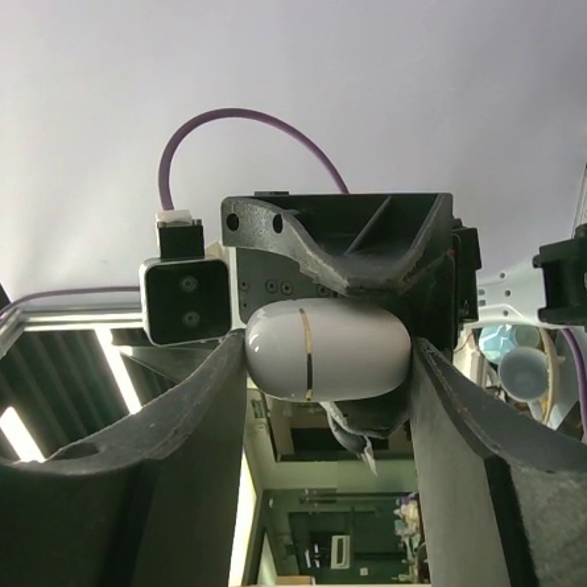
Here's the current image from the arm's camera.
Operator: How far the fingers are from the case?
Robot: 1.6 cm
